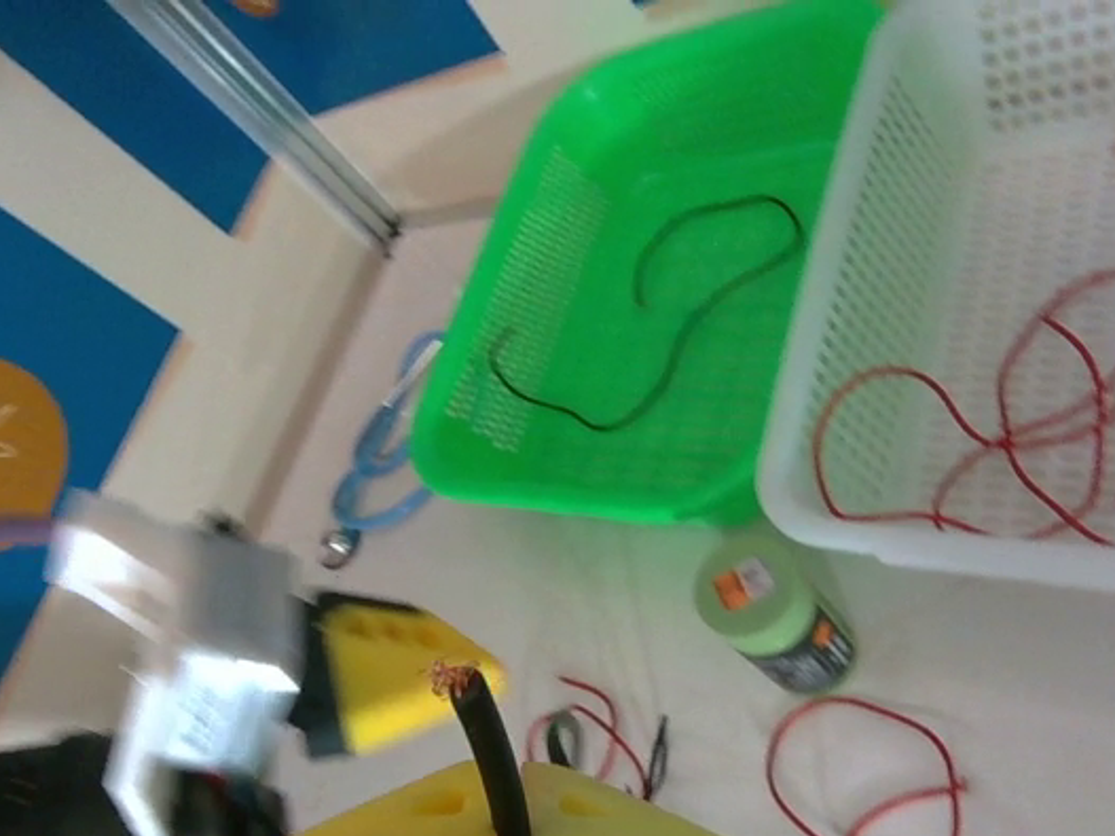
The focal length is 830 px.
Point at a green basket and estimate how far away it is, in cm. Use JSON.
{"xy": [608, 244], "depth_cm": 67.4}
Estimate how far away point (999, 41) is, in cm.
47.0
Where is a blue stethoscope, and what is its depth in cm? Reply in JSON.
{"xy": [377, 456], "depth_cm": 73.9}
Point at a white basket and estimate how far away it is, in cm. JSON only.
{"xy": [980, 191], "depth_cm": 50.4}
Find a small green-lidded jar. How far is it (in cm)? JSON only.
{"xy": [754, 593], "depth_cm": 37.2}
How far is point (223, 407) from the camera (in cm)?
82.6
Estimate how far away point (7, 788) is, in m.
0.22
